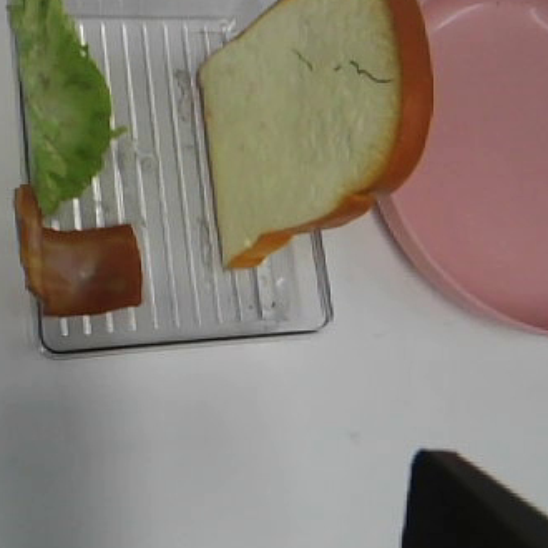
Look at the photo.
**Were this image turned on its side counterclockwise, would the lettuce at pixel column 67, row 92 be shown above or below the bread slice at pixel column 318, row 97?**
Below

**If the photo were rotated 90 degrees counterclockwise, would the bread slice at pixel column 318, row 97 appear above or below the lettuce at pixel column 67, row 92?**
Above

**To centre the plate at pixel column 547, row 208 in the next shot, should the wrist yaw right or left?**
Right

